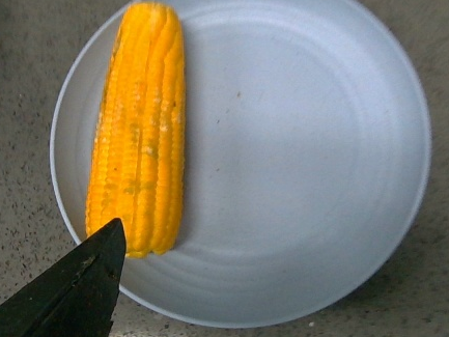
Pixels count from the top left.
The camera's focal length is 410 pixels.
<question>Would a straight-line move of 10 centimeters from the gripper's fingertips be too short to reach the plate at pixel (309, 121)? Answer yes or no.</question>
<answer>Yes.</answer>
<question>To end up at the corn, should the plate at pixel (309, 121) be nudged left or right?</question>
<answer>Left.</answer>
<question>Picture the gripper moving 6 centimeters forward the way it points: would its fingertips end up past the corn? Answer yes or no.</question>
<answer>No.</answer>
<question>With the plate at pixel (309, 121) as the reference, is the corn down or up on screen?</question>
<answer>Down.</answer>
